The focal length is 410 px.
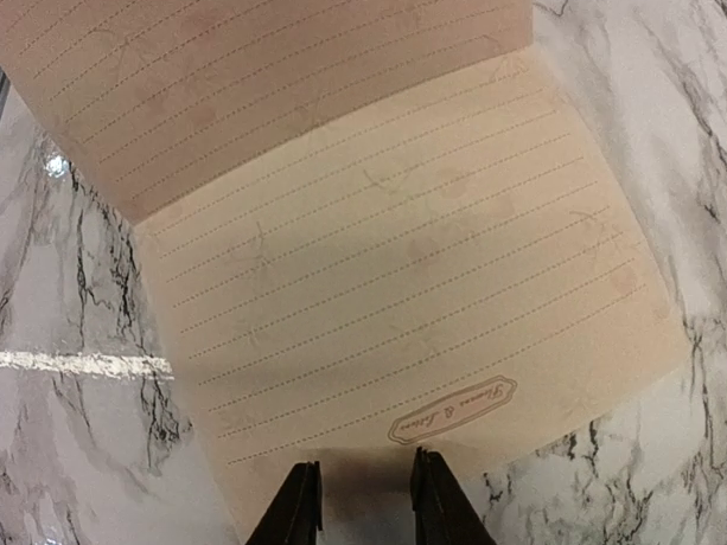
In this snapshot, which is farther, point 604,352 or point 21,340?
point 21,340

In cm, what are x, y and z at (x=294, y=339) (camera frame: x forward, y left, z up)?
(10.5, 1.8, -1.8)

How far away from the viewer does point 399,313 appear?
0.103m

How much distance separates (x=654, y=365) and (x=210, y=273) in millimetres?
128

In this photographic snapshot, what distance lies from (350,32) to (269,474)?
0.118 m

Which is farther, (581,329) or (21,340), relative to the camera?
(21,340)

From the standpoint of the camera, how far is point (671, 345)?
93 millimetres

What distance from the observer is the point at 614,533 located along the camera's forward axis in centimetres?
8.6

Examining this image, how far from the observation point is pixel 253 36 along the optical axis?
0.083m

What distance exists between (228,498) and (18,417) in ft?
0.321

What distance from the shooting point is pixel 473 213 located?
0.344ft

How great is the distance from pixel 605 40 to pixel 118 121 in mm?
153

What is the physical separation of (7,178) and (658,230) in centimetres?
25.0

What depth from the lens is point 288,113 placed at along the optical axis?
0.106 metres

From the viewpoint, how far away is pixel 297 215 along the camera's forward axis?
11.0cm

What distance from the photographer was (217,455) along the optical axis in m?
0.103

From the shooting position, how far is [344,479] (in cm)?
9.8

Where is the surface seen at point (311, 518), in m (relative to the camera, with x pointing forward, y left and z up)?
(0.077, 0.011, -0.053)

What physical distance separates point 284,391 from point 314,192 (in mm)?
54

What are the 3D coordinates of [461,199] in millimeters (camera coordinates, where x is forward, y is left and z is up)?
(106, -26, 19)
